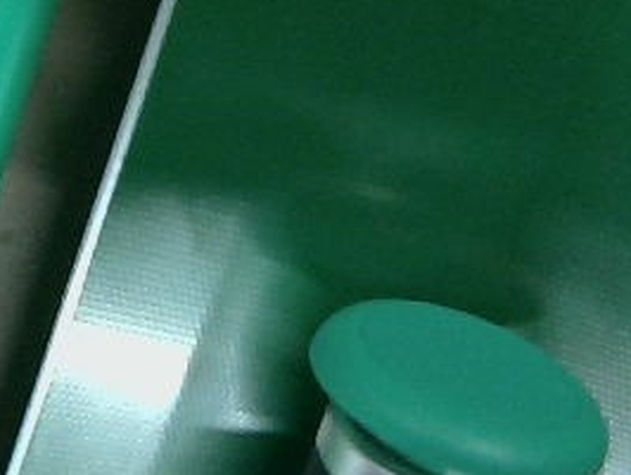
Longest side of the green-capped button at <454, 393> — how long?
4.0 centimetres, roughly.

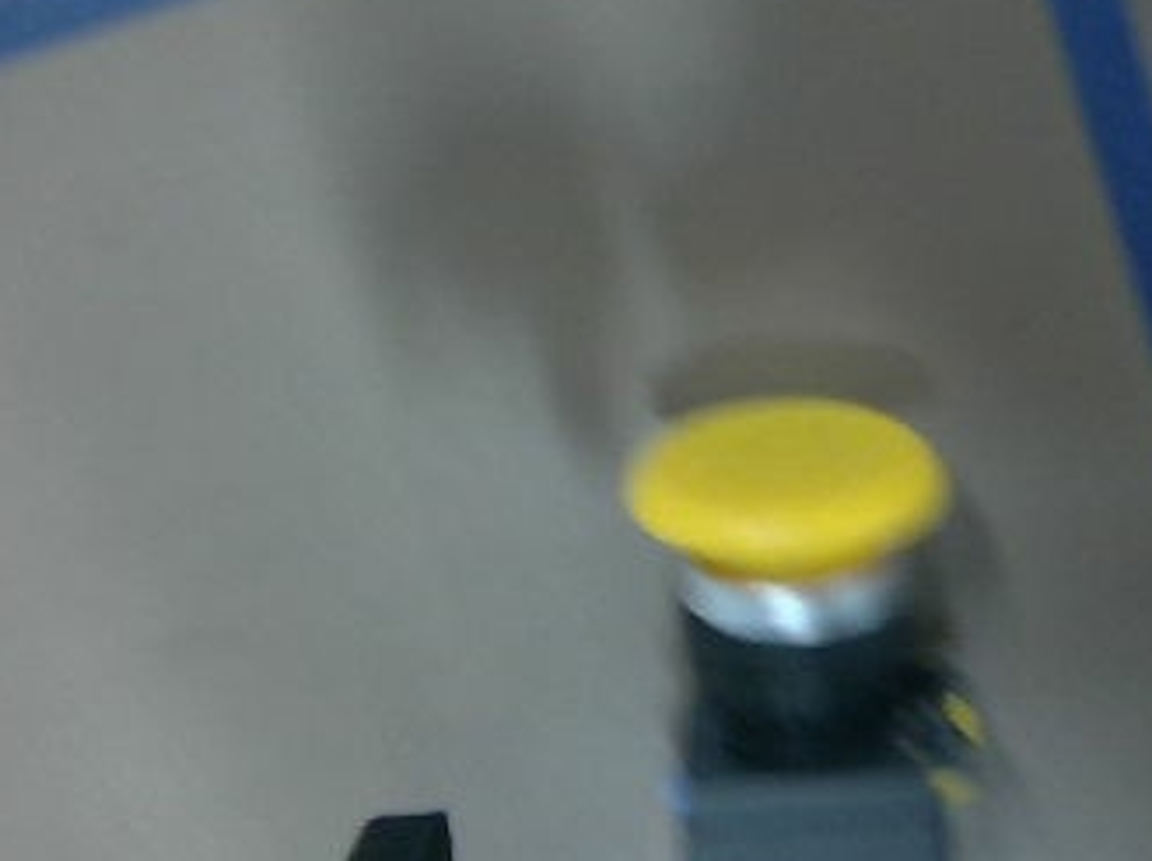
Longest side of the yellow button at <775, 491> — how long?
4.0 centimetres, roughly.

